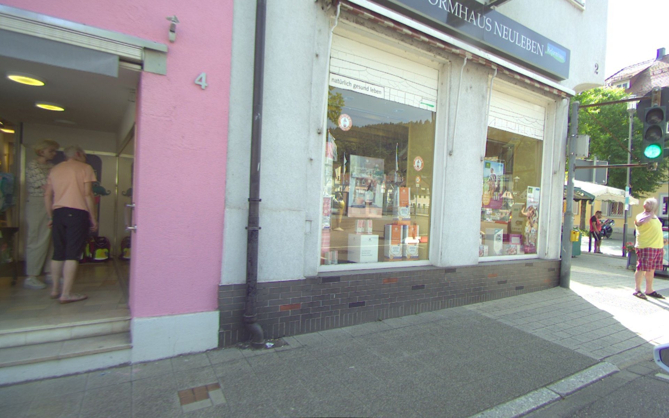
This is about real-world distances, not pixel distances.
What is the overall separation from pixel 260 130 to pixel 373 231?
8.17 feet

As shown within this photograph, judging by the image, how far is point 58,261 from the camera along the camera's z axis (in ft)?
11.4

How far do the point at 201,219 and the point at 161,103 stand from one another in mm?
1072

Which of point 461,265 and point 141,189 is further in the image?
point 461,265

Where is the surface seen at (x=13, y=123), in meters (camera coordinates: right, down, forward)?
(-5.11, -1.34, 5.43)

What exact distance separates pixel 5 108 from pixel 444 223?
640 cm

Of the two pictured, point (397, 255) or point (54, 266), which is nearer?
point (54, 266)

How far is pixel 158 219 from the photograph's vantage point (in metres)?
3.12

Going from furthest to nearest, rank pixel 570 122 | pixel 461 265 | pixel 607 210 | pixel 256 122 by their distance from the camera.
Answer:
pixel 607 210 > pixel 570 122 > pixel 461 265 > pixel 256 122

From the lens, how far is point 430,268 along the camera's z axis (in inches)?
189

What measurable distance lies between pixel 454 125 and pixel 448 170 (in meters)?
0.65

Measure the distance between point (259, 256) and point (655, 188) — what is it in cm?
3303

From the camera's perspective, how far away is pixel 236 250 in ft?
11.4

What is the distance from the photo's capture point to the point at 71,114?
223 inches

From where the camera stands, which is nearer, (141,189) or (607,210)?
(141,189)

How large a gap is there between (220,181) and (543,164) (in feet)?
19.8

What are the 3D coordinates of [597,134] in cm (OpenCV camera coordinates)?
(1641, -468, 2162)

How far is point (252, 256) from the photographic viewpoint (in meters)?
3.53

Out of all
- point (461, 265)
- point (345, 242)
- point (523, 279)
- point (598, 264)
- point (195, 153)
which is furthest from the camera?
point (598, 264)

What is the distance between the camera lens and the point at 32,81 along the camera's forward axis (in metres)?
3.57

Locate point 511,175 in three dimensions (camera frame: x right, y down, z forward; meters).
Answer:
(3.60, -0.71, 7.07)

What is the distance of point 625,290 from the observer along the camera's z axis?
21.2 ft

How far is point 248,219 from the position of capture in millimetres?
3390
